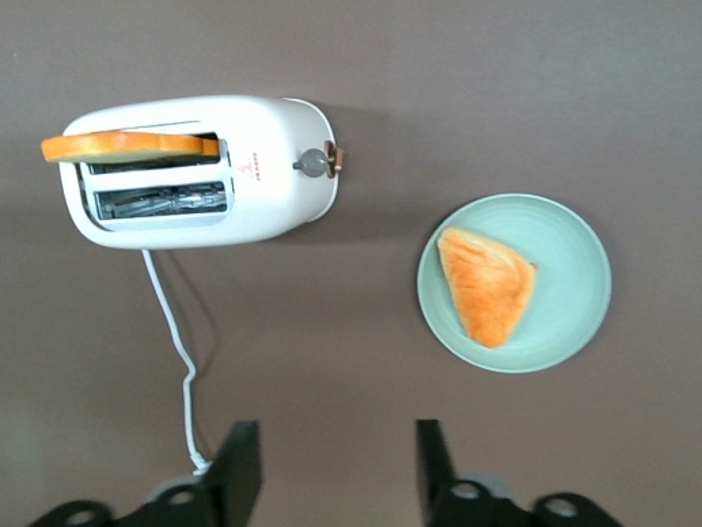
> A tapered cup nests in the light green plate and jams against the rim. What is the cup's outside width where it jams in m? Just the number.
0.183
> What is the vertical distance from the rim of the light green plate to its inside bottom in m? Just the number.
0.011
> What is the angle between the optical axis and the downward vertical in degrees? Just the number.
19
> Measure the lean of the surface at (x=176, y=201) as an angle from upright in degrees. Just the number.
87
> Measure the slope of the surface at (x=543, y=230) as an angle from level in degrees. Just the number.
3
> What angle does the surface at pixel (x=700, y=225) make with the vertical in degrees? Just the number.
90
